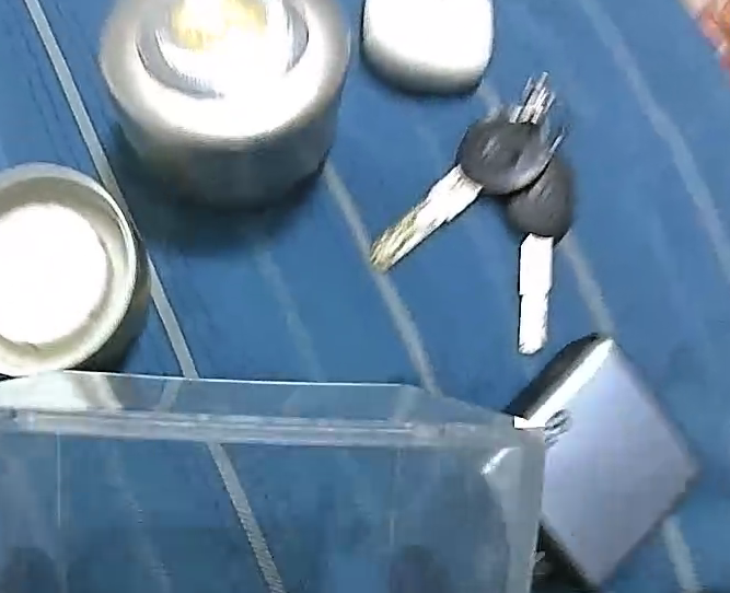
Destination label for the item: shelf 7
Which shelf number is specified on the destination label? Shelf 7
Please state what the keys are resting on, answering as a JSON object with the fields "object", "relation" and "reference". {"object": "keys", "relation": "on", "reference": "blue striped fabric"}
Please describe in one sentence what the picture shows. The picture shows two keys with black heads, two round metallic-looking containers, a rounded white object, a silver and black object and a clear plastic container on a blue striped fabric.
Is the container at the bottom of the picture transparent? Yes, it is transparent.
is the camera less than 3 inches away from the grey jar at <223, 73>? no
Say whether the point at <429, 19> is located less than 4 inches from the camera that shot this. no
